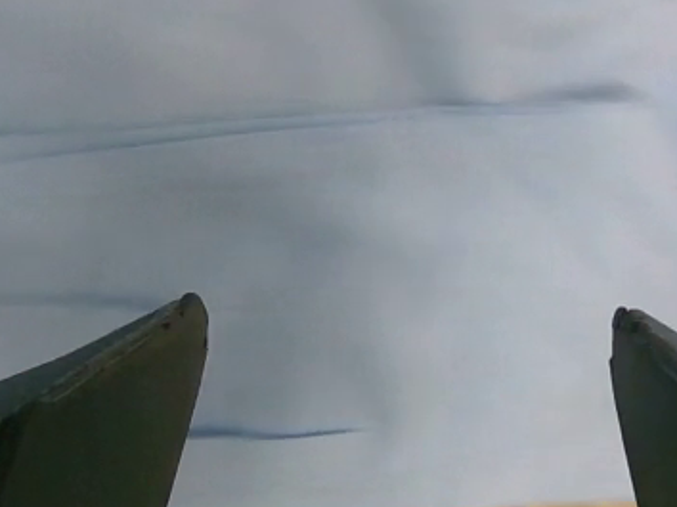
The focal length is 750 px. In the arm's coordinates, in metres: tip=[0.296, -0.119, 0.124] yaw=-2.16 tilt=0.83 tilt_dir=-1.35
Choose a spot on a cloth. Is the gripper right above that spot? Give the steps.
Cloth: pixel (431, 67)
Spot straight below the gripper: (213, 201)
Error right in the picture ≈ 0.078 m
Error up in the picture ≈ 0.036 m
Picture right, in the arm's axes = (cos(yaw), sin(yaw)) = (cos(-2.16), sin(-2.16)) = (-0.556, -0.831)
Picture up, in the arm's axes = (-sin(yaw), cos(yaw)) = (0.831, -0.556)
Move = error right × picture right + error up × picture up = 0.078 × (-0.556, -0.831) + 0.036 × (0.831, -0.556) = (-0.013, -0.085) m
New position = tip + move = (0.296, -0.119) + (-0.013, -0.085) = (0.283, -0.204) m
Distance to move = √((-0.013)² + (-0.085)²) = 0.086 m
Lined up (within 0.02 m)? 0.086 ≥ 0.02, so no
